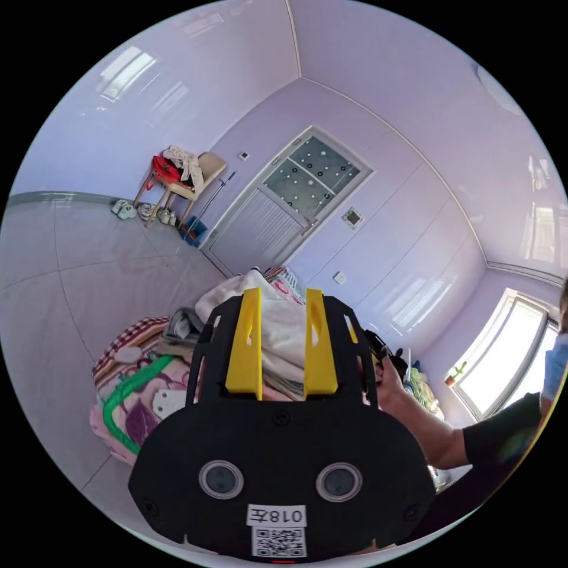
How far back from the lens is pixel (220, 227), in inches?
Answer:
approx. 71.6 in
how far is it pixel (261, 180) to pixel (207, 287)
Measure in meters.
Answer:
approx. 1.317 m
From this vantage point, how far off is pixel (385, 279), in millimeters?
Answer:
approx. 1687 mm
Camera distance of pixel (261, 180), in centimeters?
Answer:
approx. 164.2 cm
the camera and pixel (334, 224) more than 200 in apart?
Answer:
nope
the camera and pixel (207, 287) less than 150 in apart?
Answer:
yep
